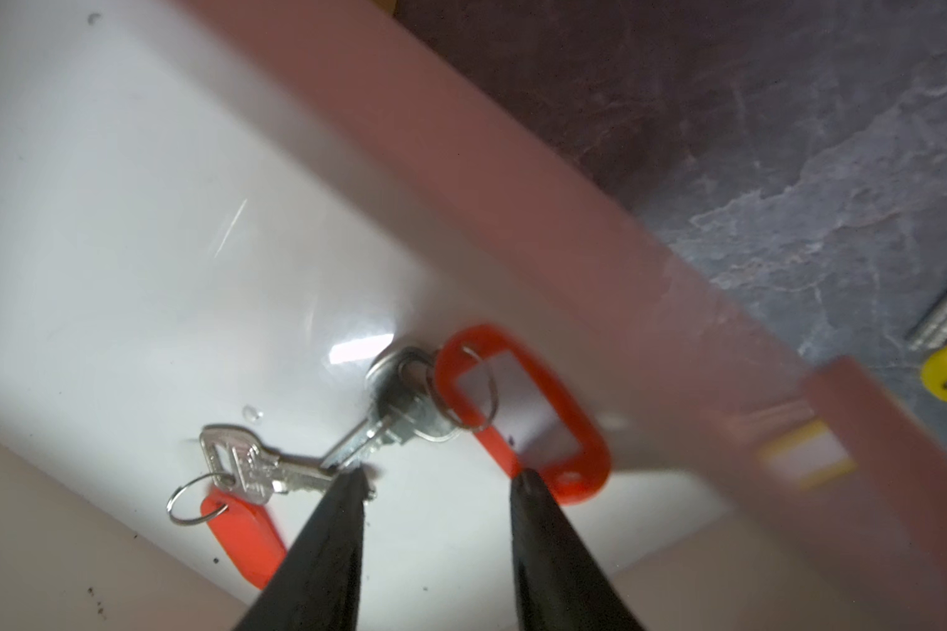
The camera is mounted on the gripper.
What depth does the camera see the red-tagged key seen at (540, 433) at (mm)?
It's 91 mm away.
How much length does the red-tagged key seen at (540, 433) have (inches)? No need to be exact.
Estimated 2 in.
